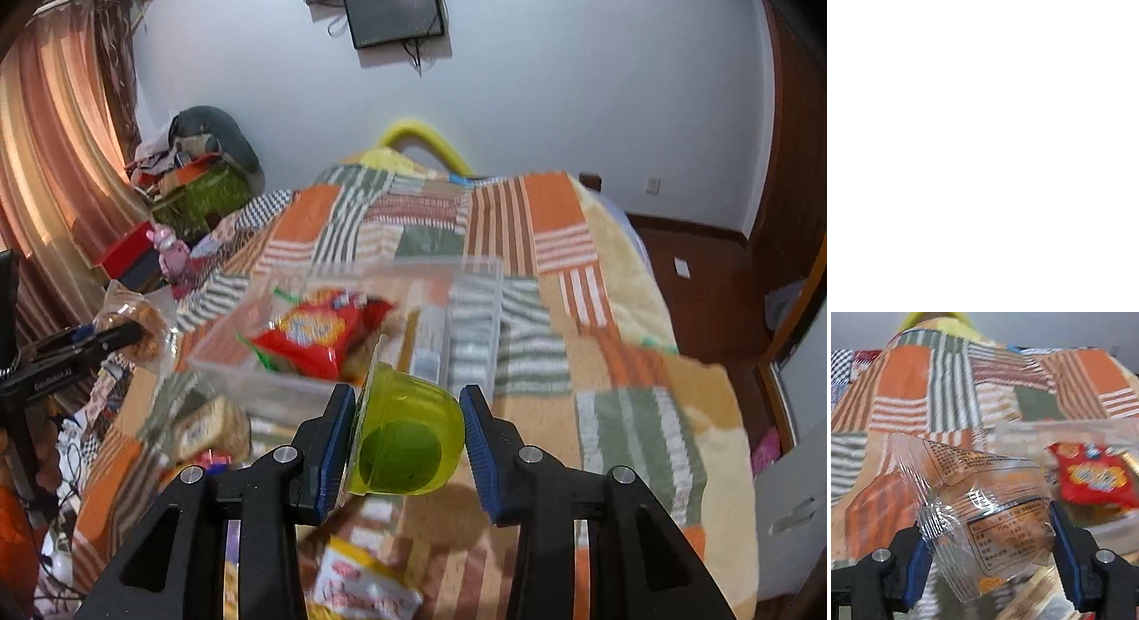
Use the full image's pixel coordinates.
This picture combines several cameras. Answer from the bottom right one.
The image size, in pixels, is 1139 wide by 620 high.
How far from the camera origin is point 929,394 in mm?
527

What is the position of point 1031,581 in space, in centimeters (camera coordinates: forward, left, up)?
(19.3, -3.7, -9.6)

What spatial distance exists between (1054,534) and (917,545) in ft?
0.18

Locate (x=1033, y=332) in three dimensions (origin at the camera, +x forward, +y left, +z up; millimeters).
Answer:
(1420, -301, 828)

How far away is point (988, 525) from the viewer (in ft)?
0.32

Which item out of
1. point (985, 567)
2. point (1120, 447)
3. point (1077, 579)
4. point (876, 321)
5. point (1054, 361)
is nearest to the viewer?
point (1077, 579)

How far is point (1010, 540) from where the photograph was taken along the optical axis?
0.10 meters

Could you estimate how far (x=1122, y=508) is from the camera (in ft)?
0.74

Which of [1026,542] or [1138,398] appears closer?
[1026,542]

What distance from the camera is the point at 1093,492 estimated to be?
226 mm

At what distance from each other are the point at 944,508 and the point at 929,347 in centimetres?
61.0

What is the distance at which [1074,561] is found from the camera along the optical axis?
0.07 m

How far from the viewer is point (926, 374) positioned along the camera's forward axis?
554 millimetres

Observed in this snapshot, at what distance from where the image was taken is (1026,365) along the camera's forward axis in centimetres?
65.9

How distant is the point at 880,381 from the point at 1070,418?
16.88 inches

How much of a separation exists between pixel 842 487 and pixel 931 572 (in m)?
0.23

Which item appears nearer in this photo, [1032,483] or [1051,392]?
[1032,483]

